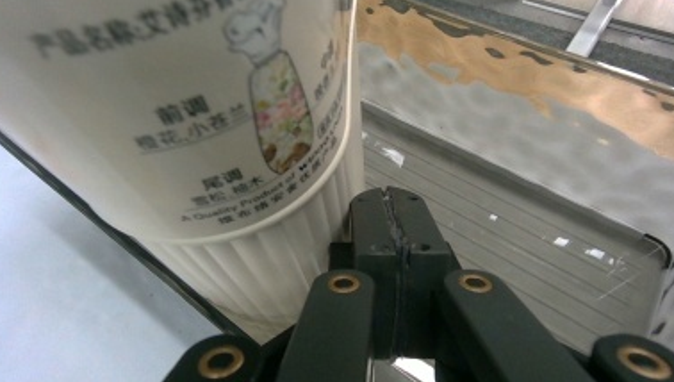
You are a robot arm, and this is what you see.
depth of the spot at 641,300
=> Approximately 0.165 metres
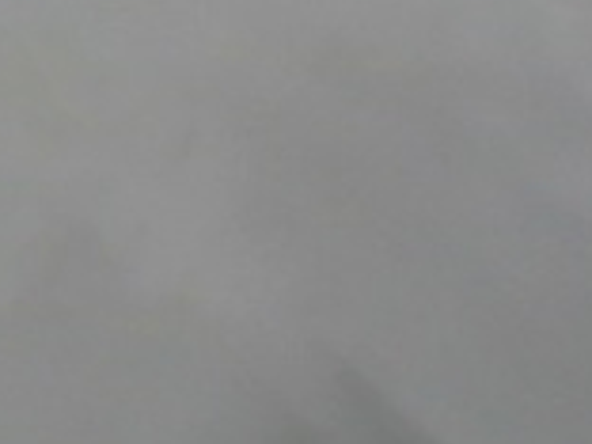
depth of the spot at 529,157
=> Approximately 0.176 metres
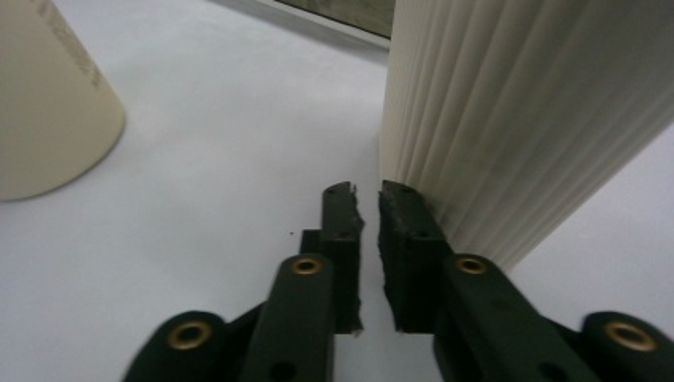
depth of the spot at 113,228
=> Approximately 0.147 metres
